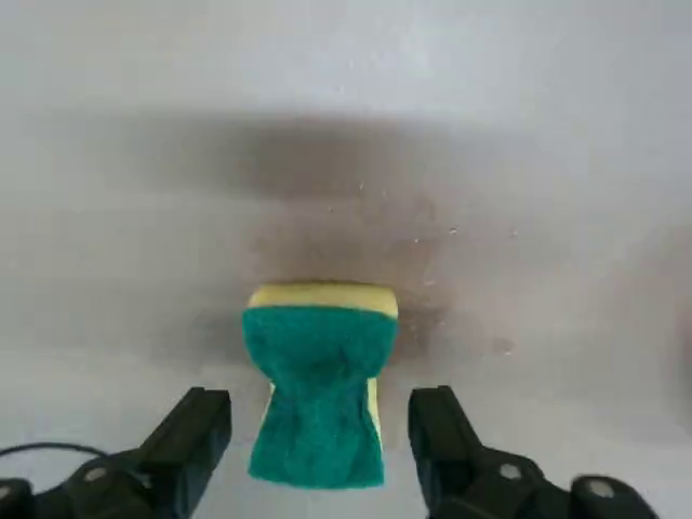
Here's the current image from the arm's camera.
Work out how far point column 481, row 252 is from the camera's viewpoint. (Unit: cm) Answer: Approx. 20.4 cm
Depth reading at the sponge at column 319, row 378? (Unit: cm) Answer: Approx. 18.8 cm
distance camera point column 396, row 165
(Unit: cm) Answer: Approx. 19.0 cm
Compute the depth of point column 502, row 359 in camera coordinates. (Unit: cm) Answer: Approx. 22.5 cm
